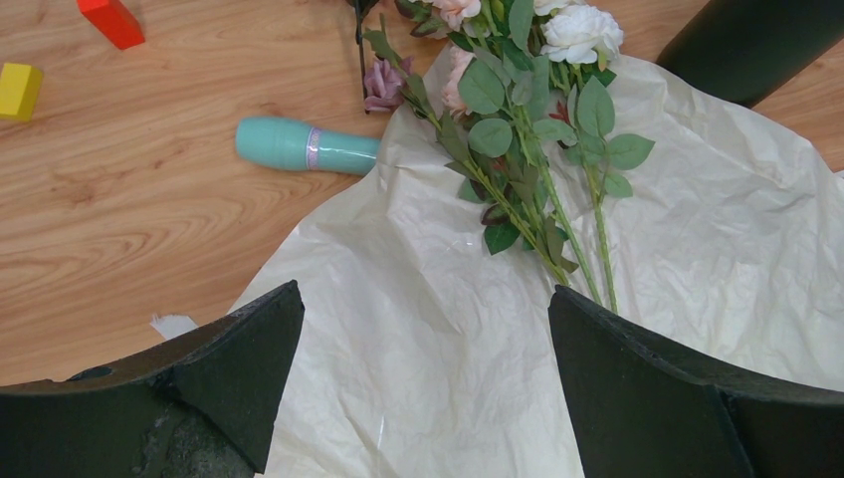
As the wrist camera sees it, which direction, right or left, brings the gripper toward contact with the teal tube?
Left

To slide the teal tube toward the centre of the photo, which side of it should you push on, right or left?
Left

